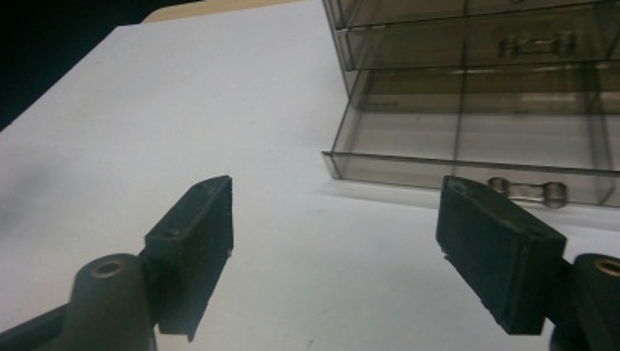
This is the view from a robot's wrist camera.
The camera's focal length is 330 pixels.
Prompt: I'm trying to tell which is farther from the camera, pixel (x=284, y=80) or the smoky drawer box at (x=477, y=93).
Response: Pixel (x=284, y=80).

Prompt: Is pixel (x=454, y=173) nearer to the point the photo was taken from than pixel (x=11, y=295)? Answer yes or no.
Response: Yes.

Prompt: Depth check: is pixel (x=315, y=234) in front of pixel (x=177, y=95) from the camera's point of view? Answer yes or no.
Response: Yes.

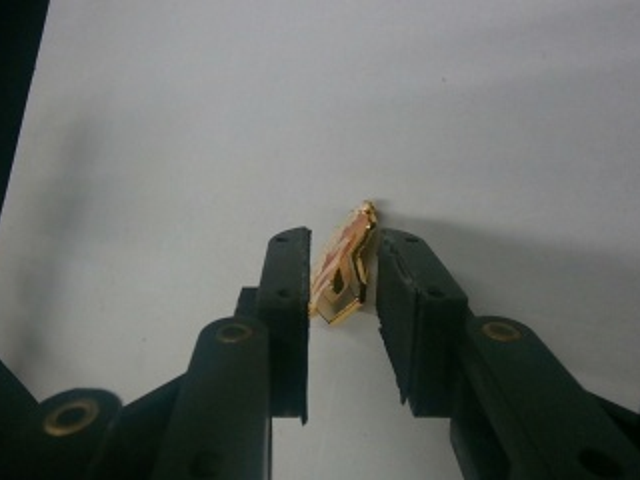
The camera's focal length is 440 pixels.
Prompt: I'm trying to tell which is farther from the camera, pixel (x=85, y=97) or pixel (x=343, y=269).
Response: Pixel (x=85, y=97).

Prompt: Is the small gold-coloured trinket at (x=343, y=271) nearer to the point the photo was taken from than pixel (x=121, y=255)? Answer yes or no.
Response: Yes.

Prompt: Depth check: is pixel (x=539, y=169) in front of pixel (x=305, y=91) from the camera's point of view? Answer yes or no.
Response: Yes.

